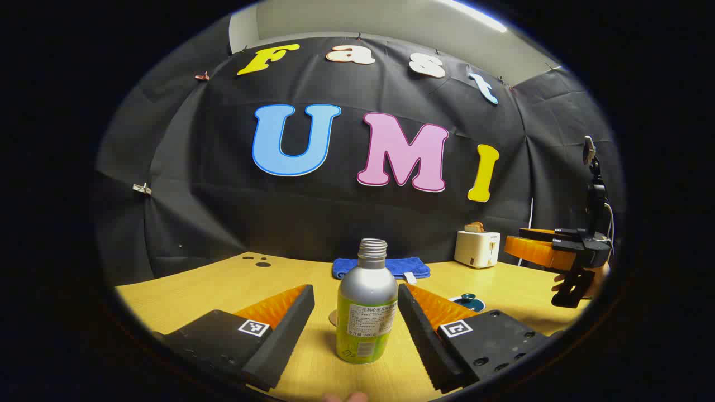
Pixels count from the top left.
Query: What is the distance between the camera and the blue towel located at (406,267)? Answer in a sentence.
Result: That's 0.540 m.
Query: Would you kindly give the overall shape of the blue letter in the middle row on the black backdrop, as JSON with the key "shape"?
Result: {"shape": "letter U"}
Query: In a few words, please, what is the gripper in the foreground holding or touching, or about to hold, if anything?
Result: A silver and green bottle, between its jaws
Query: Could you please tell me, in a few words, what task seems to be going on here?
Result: Grasping an object on a table
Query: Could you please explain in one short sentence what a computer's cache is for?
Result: A cache keeps frequently used data close at hand so that it can be accessed more quickly.
